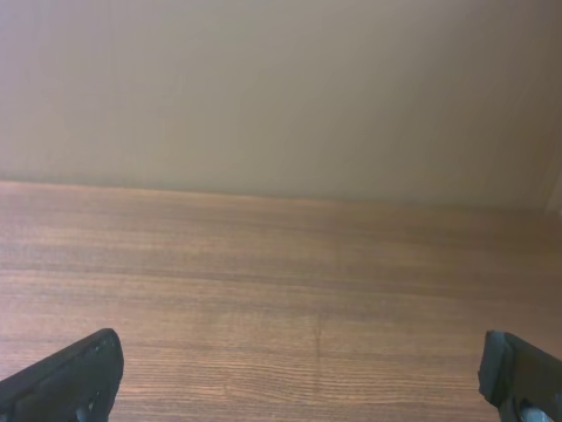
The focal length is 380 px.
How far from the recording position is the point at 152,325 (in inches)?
14.02

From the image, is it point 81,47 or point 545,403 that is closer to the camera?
point 545,403

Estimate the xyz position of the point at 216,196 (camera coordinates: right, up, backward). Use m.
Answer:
(-0.103, 0.023, -0.620)

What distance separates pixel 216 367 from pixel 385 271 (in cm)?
23.3

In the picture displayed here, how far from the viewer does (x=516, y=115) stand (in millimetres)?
590

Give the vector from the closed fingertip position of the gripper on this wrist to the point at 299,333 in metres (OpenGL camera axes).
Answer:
(0.011, -0.080, -0.261)

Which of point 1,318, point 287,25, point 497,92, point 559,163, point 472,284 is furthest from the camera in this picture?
point 559,163

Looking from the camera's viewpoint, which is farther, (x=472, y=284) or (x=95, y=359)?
(x=472, y=284)

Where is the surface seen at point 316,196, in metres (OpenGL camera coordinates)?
(0.062, 0.025, -0.647)

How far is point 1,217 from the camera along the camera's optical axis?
521 millimetres

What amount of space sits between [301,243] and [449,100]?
33.2 cm

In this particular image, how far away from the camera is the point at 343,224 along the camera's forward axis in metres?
0.560

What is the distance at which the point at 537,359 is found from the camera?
7.3cm

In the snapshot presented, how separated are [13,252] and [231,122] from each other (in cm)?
32.7

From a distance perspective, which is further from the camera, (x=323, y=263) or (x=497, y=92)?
(x=497, y=92)

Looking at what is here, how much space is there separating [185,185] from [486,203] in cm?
52.8

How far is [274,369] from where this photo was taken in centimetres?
31.7

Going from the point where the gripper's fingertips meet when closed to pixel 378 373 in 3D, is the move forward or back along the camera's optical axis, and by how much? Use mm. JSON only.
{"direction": "forward", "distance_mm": 222}

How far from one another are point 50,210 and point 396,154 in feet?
1.716

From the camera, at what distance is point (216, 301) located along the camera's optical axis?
0.390 meters

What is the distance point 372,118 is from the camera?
59.4 centimetres

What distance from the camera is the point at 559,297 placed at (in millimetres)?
424

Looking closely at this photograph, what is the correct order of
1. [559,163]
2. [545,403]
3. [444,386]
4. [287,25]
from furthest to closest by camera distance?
[559,163] > [287,25] > [444,386] > [545,403]

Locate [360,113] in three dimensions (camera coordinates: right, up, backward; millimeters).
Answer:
(125, 154, -590)

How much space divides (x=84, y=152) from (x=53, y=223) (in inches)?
5.91

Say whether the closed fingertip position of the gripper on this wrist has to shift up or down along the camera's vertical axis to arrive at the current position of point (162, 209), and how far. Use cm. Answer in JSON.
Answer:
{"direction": "up", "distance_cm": 3.7}

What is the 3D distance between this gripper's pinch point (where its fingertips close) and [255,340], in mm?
264
